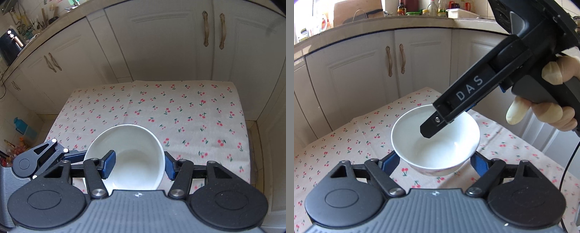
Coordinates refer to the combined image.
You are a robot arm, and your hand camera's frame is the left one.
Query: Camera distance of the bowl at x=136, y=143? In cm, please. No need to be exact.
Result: 16 centimeters.
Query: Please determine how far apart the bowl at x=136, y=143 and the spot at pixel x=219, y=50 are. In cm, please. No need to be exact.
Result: 48 centimeters.
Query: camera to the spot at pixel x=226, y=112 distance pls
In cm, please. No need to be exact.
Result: 25 centimeters.
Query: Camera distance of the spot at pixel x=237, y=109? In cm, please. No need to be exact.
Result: 24 centimeters.
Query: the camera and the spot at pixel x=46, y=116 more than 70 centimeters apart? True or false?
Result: True.
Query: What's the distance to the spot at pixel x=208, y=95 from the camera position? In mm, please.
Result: 284 millimeters.
